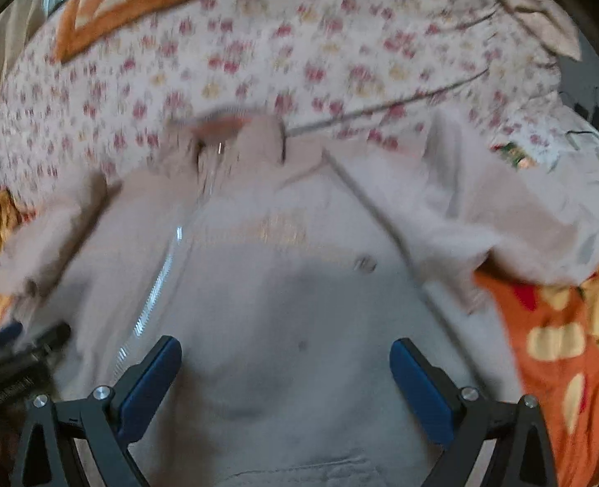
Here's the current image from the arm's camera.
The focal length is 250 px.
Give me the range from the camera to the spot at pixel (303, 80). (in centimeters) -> 29.1
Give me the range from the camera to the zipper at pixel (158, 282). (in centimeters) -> 16.1
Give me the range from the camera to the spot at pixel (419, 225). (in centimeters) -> 14.5
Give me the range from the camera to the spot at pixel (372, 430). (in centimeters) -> 8.2
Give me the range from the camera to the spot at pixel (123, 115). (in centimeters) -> 29.3
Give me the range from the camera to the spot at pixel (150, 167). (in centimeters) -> 32.1
